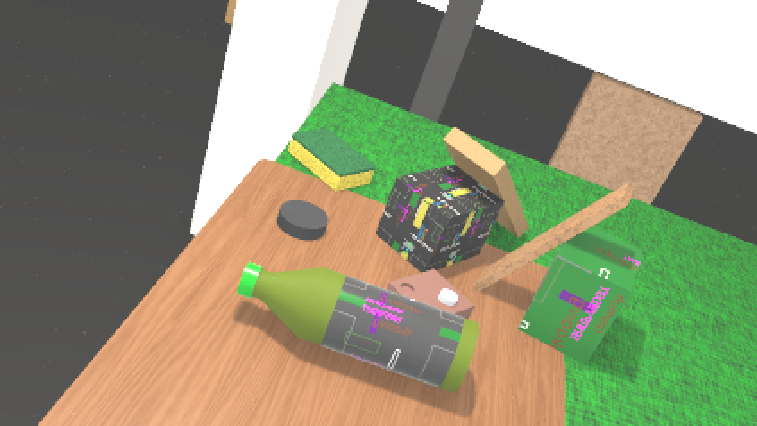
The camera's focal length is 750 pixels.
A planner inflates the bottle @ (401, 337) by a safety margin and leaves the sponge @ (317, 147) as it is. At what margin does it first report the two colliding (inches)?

approximately 9.0 inches

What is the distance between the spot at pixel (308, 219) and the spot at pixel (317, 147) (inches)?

approximately 5.8 inches

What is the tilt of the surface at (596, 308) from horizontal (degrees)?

approximately 90°

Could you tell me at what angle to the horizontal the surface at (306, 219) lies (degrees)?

approximately 2°

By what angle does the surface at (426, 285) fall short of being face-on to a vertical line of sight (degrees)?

approximately 0°

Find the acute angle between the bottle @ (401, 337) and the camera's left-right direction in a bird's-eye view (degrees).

approximately 10°

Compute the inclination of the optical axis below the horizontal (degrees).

approximately 30°

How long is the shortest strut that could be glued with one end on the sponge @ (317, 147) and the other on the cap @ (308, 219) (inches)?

approximately 2.8 inches

